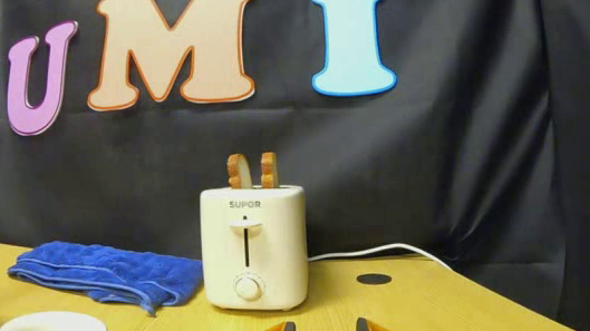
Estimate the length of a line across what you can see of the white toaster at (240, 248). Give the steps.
True size ≈ 13.4 cm
Endpoints: (202, 250), (306, 246)
Size in the image = √((306 − 202)² + (250 − 246)²) = 104 px
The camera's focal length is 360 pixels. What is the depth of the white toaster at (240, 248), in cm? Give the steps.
Distance = focal length × true size ÷ size in the image = 360 × 13.4 ÷ 104 = 46.4 cm
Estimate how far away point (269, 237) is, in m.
0.425
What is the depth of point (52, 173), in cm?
70.5
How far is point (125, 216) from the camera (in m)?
0.736
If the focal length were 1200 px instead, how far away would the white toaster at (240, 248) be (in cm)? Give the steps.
Distance = focal length × true size ÷ size in the image = 1200 × 13.4 ÷ 104 = 154.6 cm
